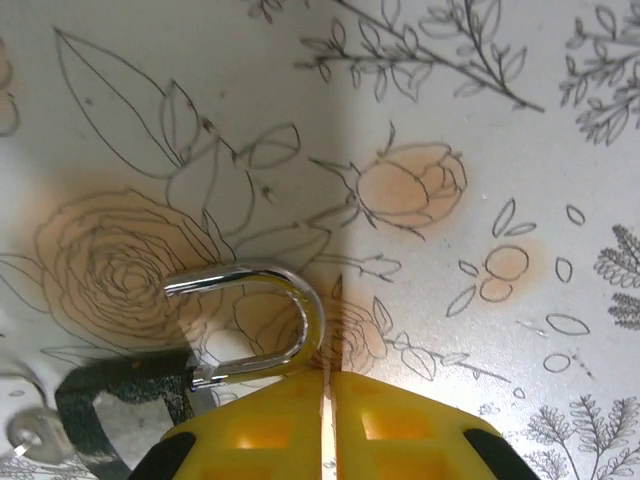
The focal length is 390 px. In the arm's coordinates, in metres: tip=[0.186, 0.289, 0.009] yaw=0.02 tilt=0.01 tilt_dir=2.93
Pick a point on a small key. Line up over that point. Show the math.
Small key: pixel (36, 427)
Where the gripper would land: (327, 388)
Gap right in the image ≈ -0.074 m
Gap up in the image ≈ -0.014 m
Image right, in the arm's axes = (cos(yaw), sin(yaw)) = (cos(0.02), sin(0.02)) = (1.000, 0.020)
Image up, in the arm's axes = (-sin(yaw), cos(yaw)) = (-0.020, 1.000)
Move = gap right * image right + gap up * image up = -0.074 * (1.000, 0.020) + (-0.014) * (-0.020, 1.000) = (-0.074, -0.015) m
New position = tip + move = (0.186, 0.289) + (-0.074, -0.015) = (0.112, 0.274) m
Length of the move = sqrt((-0.074)^2 + (-0.015)^2) = 0.076 m
Lined up already (within 0.02 m)? 0.076 >= 0.02, so no
